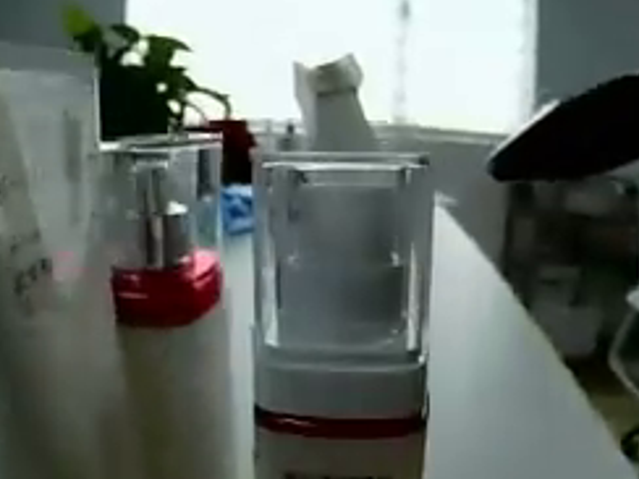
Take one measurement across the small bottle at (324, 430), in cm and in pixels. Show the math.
True span ≈ 2.6 cm
Edge pixels: (257, 430), (425, 430)
Apparent span = 425 − 257 = 168 px
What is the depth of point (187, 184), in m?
0.144
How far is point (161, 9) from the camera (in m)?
2.071
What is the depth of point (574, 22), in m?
1.932
